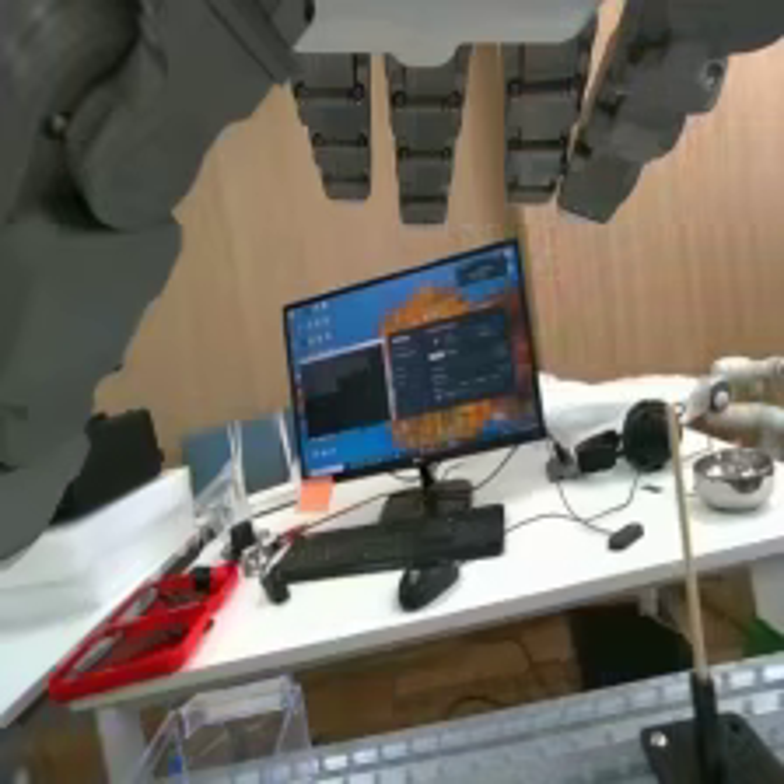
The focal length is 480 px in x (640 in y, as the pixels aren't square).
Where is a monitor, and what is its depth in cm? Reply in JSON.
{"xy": [432, 362], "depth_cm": 102.8}
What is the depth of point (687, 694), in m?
0.360
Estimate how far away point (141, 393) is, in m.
2.842
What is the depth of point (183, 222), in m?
2.804
